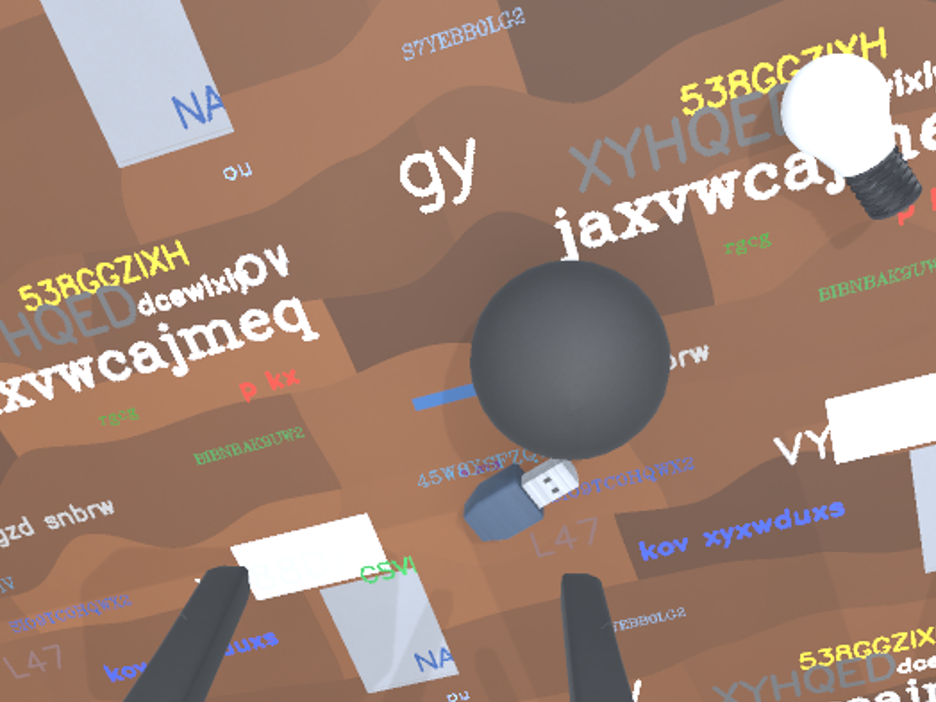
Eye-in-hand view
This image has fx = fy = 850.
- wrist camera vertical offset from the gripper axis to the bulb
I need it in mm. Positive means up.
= 57
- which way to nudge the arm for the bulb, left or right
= right
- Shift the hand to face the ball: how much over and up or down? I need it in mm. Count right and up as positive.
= (27, 17)
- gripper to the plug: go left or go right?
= right
